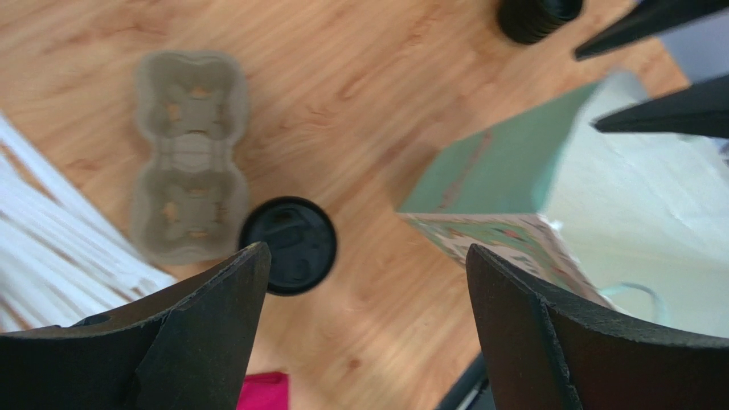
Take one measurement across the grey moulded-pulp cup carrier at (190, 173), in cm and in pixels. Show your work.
Real span ≈ 21.6 cm
Endpoints: (187, 263), (196, 51)
Span in pixels = sqrt((196 - 187)^2 + (263 - 51)^2) = 212 px
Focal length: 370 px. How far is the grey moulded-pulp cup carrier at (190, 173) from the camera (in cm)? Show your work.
Distance = focal length * real span / span in pixels = 370 * 21.6 / 212 = 37.7 cm
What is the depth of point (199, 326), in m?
0.089
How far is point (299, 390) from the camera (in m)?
0.405
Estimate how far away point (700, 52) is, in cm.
67.3
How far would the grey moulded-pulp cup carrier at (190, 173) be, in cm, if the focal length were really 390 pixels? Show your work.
Distance = focal length * real span / span in pixels = 390 * 21.6 / 212 = 39.7 cm
